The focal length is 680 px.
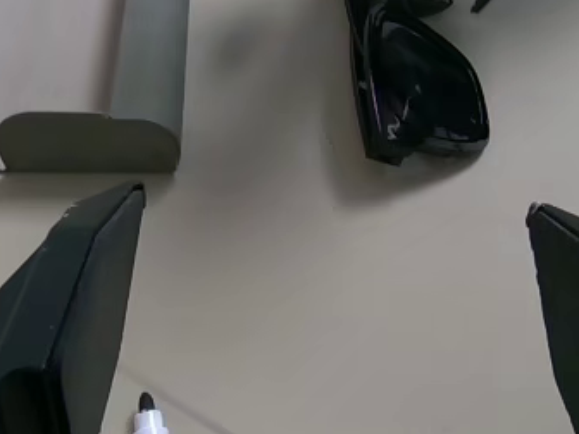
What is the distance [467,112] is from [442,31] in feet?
0.186

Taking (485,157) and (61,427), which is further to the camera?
(485,157)

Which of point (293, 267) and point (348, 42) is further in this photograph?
point (348, 42)

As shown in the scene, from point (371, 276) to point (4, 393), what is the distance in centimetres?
15.4

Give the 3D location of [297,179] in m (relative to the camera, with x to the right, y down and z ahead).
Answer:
(0.003, -0.013, 0.239)

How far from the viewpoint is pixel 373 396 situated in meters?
0.197

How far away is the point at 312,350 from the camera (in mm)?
203

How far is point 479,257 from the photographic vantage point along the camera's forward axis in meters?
0.227

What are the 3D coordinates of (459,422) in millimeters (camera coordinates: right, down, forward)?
(48, 58, 195)

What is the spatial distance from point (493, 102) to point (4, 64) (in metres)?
0.192

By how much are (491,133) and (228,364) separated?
13.6cm

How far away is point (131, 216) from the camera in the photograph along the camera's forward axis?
0.120 m

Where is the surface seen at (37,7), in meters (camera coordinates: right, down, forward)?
(-0.105, -0.087, 0.275)

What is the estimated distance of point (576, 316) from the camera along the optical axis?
10.5 cm

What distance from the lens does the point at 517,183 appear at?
0.247 metres

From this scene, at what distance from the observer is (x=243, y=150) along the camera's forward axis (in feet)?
0.800

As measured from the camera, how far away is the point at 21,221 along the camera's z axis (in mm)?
219

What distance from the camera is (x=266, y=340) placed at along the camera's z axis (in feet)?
0.669

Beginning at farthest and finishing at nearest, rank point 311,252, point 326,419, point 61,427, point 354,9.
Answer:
point 354,9
point 311,252
point 326,419
point 61,427

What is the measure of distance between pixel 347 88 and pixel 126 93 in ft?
0.300

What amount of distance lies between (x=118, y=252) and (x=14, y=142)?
4.88 inches

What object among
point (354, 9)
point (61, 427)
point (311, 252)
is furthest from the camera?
point (354, 9)
